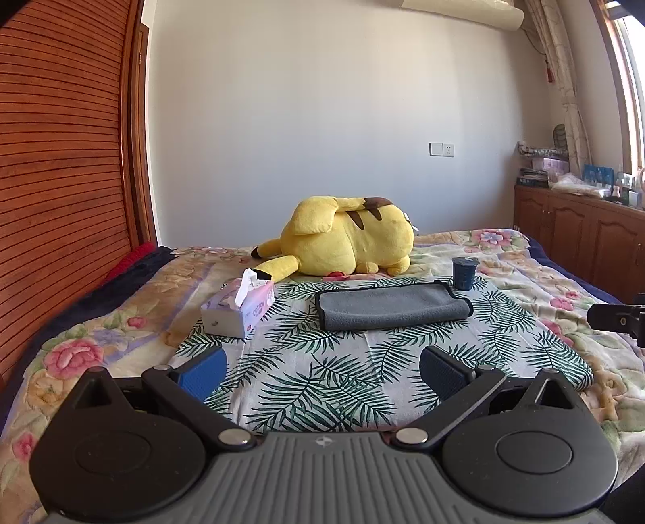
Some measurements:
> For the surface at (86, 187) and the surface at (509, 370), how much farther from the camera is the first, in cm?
23.2 centimeters
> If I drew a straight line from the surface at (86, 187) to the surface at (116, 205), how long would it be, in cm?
15.8 centimeters
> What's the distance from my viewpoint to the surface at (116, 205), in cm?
75.0 centimeters
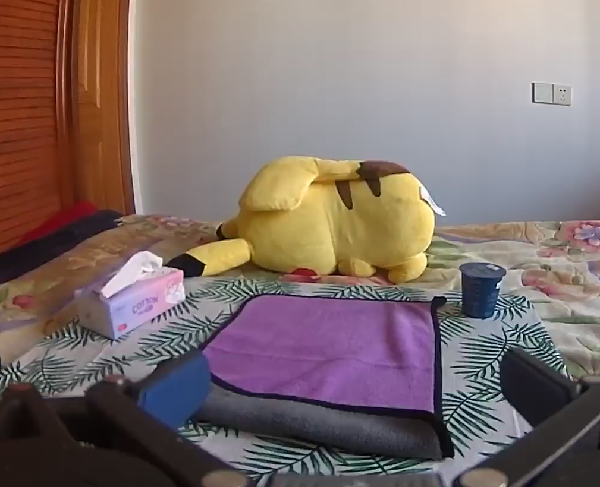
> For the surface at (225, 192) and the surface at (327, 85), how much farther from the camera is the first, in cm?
26.3 centimeters
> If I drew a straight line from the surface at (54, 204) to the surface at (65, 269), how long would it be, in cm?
30.7 centimeters
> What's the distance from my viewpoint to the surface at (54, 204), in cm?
100.2 centimeters
